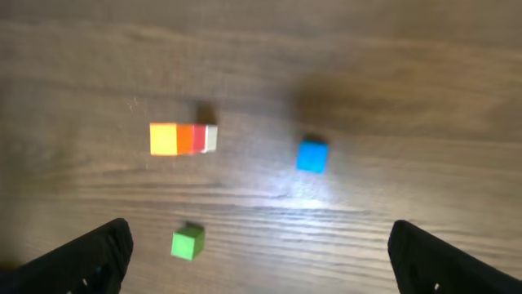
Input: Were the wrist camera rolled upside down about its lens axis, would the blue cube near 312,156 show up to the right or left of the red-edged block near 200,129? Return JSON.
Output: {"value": "left"}
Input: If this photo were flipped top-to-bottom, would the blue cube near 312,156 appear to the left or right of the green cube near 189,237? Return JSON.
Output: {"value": "right"}
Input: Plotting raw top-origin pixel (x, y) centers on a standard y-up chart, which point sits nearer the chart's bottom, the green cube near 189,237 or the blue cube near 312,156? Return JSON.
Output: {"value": "the blue cube"}
